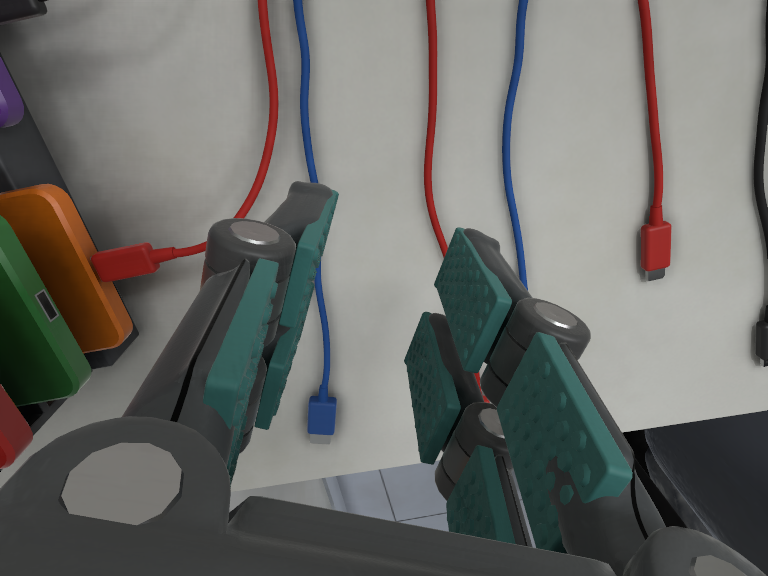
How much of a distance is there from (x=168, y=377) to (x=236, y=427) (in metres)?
0.012

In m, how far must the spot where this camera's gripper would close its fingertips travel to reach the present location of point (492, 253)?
0.036

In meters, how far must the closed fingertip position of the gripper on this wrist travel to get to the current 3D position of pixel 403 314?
0.117

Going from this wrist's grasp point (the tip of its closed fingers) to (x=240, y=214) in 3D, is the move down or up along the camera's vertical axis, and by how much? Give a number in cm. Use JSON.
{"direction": "up", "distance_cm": 3.6}

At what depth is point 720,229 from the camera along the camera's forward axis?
0.748 ft

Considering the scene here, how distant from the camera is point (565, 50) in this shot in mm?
192

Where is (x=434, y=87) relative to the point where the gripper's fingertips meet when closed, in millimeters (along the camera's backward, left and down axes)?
(-65, -24, -91)

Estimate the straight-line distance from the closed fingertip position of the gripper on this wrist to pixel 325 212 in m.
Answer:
0.032

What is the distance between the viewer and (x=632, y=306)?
0.246 metres

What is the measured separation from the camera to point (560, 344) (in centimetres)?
8.7

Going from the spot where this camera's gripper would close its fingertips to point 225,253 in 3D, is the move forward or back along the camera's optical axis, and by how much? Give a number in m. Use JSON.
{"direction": "back", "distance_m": 0.050}

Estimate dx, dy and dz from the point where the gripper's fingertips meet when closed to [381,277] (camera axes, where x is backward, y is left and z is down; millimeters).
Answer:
(-106, -1, -12)

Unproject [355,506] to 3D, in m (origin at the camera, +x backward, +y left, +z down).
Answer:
(-1.382, 0.086, 0.657)

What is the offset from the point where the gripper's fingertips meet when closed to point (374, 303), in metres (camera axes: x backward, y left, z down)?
(-0.112, 0.002, 0.002)

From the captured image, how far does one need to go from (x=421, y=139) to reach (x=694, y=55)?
11.9 centimetres

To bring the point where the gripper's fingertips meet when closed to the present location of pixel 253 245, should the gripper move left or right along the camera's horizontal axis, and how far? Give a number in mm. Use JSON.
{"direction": "left", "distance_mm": 20}

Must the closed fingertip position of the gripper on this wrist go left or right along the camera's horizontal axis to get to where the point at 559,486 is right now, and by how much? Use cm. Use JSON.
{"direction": "right", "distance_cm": 2.8}

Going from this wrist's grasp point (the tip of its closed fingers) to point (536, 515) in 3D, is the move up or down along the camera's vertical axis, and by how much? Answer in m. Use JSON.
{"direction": "down", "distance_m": 0.028}

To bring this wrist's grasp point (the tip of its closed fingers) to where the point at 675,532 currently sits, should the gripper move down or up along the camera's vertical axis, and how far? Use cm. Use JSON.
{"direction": "down", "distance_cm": 2.0}

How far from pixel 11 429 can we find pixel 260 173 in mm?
120
